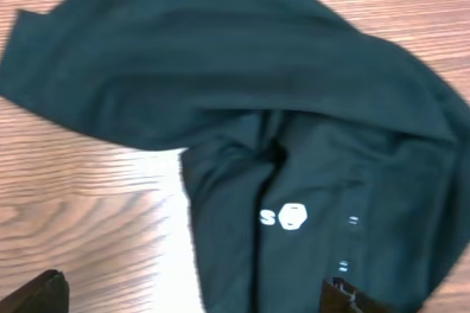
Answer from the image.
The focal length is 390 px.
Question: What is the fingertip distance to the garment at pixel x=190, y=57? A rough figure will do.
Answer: Roughly 260 millimetres.

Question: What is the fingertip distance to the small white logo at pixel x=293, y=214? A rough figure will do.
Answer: Roughly 248 millimetres.

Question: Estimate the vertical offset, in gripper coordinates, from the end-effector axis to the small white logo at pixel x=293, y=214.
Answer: Down 117 millimetres.

